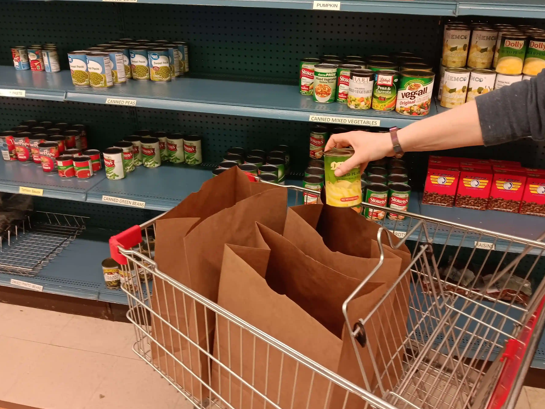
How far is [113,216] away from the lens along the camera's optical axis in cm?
275

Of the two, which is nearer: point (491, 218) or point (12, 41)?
point (491, 218)

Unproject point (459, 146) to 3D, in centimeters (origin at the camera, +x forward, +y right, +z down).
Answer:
(102, 44, -14)

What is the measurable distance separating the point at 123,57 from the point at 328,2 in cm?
101

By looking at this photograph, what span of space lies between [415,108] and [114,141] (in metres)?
1.73

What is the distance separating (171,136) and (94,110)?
538 millimetres

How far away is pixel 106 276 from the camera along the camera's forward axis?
7.30 feet

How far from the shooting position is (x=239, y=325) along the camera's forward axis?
828 mm

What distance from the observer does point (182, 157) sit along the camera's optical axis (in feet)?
7.76

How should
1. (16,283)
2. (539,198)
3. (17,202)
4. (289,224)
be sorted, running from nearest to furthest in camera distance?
1. (289,224)
2. (539,198)
3. (16,283)
4. (17,202)

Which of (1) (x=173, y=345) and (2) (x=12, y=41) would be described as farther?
(2) (x=12, y=41)

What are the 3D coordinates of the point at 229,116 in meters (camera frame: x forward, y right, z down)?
(2.31, -0.23, -0.46)

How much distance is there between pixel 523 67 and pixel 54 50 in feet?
7.05

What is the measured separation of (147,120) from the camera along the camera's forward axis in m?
2.46

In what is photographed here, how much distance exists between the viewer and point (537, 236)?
5.72 ft

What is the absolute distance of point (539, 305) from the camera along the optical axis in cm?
86

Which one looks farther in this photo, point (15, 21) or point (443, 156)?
point (15, 21)

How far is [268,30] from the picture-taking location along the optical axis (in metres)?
2.10

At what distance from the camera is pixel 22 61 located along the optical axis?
7.38ft

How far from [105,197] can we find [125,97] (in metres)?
0.48

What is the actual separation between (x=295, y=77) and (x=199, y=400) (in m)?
1.60

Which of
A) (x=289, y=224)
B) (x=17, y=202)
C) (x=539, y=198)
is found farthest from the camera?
(x=17, y=202)

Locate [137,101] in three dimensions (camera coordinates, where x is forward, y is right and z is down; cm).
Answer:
(183, -56, -43)
